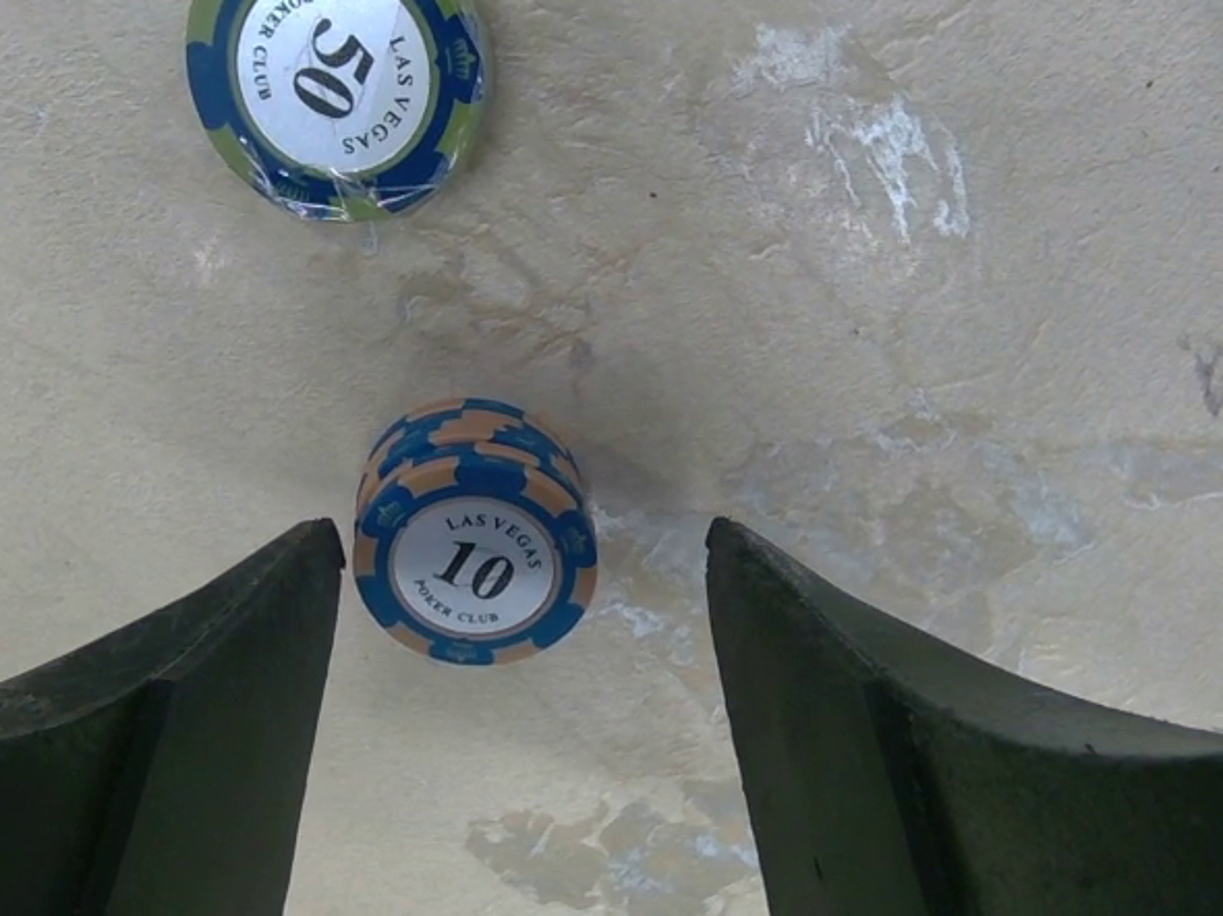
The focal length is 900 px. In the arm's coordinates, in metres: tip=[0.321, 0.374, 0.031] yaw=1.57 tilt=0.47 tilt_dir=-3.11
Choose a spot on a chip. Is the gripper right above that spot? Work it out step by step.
Chip: at (338, 40)
Spot straight below the gripper: (517, 590)
Offset right in the image ≈ -0.023 m
Offset up in the image ≈ 0.083 m
Image right, in the arm's axes = (cos(yaw), sin(yaw)) = (cos(1.57), sin(1.57)) = (0.001, 1.000)
Image up, in the arm's axes = (-sin(yaw), cos(yaw)) = (-1.000, 0.001)
Move = offset right * image right + offset up * image up = -0.023 * (0.001, 1.000) + 0.083 * (-1.000, 0.001) = (-0.083, -0.023) m
New position = tip + move = (0.321, 0.374) + (-0.083, -0.023) = (0.238, 0.351) m
Length of the move = sqrt((-0.083)^2 + (-0.023)^2) = 0.086 m
Lined up (within 0.02 m)? 0.086 >= 0.02, so no
